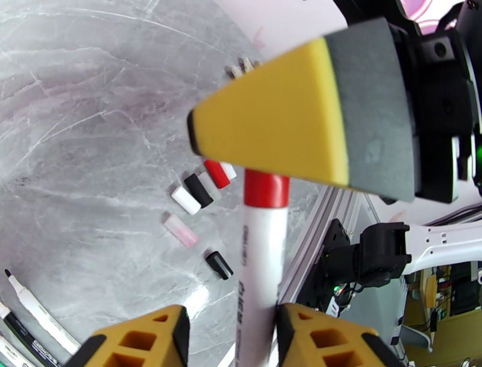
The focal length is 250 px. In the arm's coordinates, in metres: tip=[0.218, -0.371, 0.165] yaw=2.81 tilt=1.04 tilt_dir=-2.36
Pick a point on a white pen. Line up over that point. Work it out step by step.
White pen: pixel (262, 265)
Where the gripper would land: (241, 314)
Error right in the picture ≈ -0.007 m (measured parallel to the ground, though from here the point appears right of the landing spot)
Error up in the picture ≈ 0.018 m
Picture right, in the arm's axes = (cos(yaw), sin(yaw)) = (cos(2.81), sin(2.81)) = (-0.946, 0.326)
Picture up, in the arm's axes = (-sin(yaw), cos(yaw)) = (-0.326, -0.946)
Move = error right × picture right + error up × picture up = -0.007 × (-0.946, 0.326) + 0.018 × (-0.326, -0.946) = (0.001, -0.019) m
Target = tip + move = (0.218, -0.371) + (0.001, -0.019) = (0.219, -0.390) m
Distance to move = √(0.001² + (-0.019)²) = 0.019 m
Lined up to begin with (within 0.02 m)? 0.019 < 0.02, so yes
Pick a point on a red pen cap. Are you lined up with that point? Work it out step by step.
Red pen cap: pixel (266, 188)
Where the gripper would land: (241, 314)
Error right in the picture ≈ -0.015 m (measured parallel to the ground, though from here the point appears right of the landing spot)
Error up in the picture ≈ 0.038 m
Picture right, in the arm's axes = (cos(yaw), sin(yaw)) = (cos(2.81), sin(2.81)) = (-0.946, 0.326)
Picture up, in the arm's axes = (-sin(yaw), cos(yaw)) = (-0.326, -0.946)
Move = error right × picture right + error up × picture up = -0.015 × (-0.946, 0.326) + 0.038 × (-0.326, -0.946) = (0.002, -0.041) m
Target = tip + move = (0.218, -0.371) + (0.002, -0.041) = (0.220, -0.412) m
Distance to move = √(0.002² + (-0.041)²) = 0.041 m
Lined up (within 0.02 m)? 0.041 ≥ 0.02, so no
